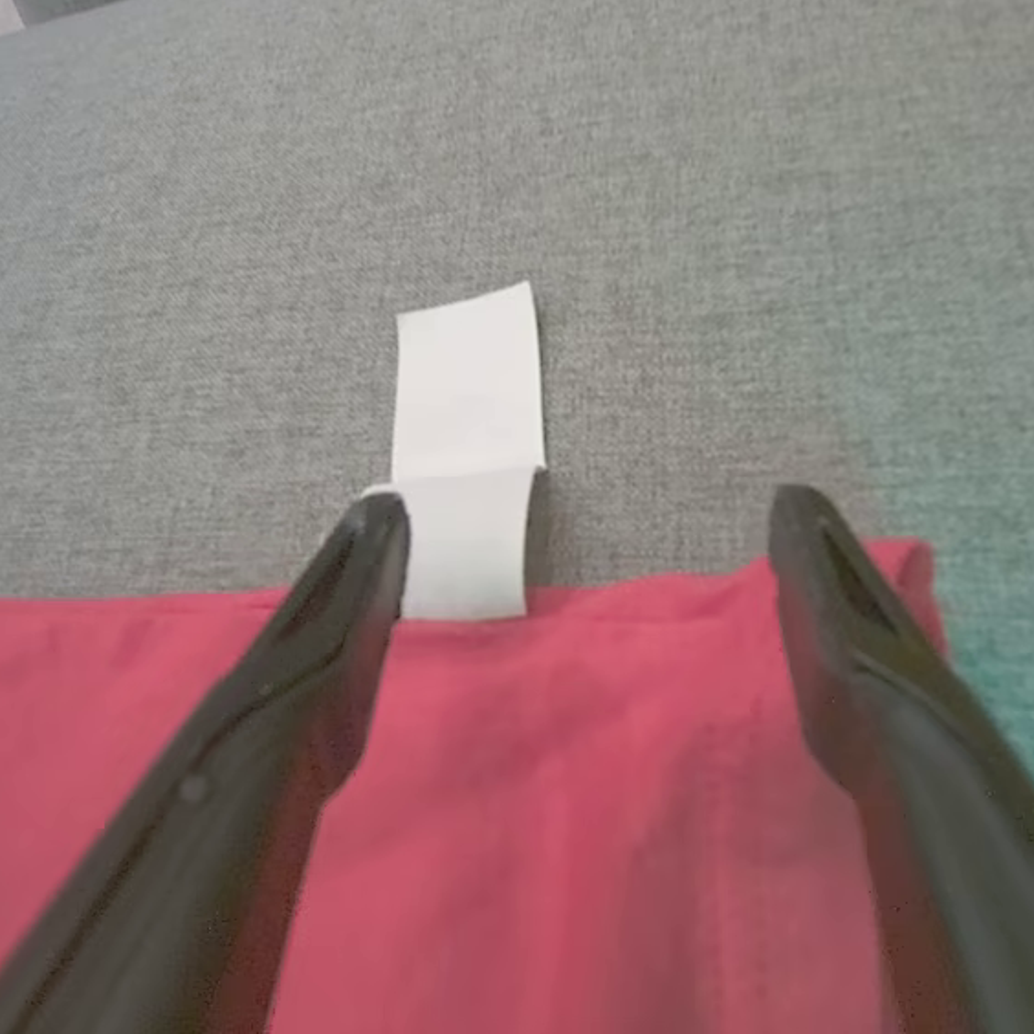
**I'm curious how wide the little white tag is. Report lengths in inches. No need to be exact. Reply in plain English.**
I'd say 1 inch.

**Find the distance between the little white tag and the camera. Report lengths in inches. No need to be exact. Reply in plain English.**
Depth: 6 inches.

